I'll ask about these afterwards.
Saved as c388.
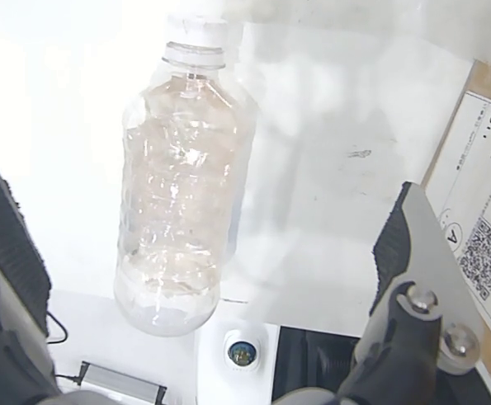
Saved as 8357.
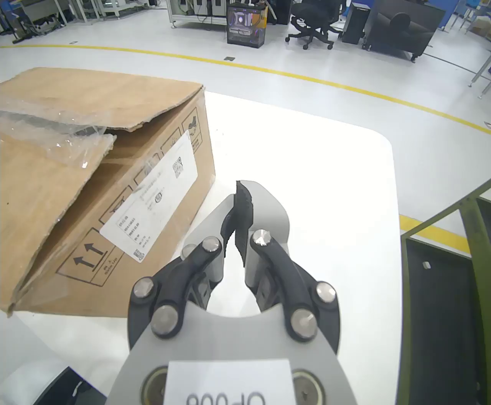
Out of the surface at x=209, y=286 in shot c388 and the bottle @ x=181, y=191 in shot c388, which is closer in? bottle @ x=181, y=191 in shot c388
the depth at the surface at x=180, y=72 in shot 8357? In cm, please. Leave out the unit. 187.8
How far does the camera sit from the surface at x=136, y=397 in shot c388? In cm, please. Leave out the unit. 122.7
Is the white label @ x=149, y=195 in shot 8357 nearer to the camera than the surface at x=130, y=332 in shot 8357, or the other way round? surface at x=130, y=332 in shot 8357
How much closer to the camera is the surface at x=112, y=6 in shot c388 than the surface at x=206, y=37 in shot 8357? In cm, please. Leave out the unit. 227.3
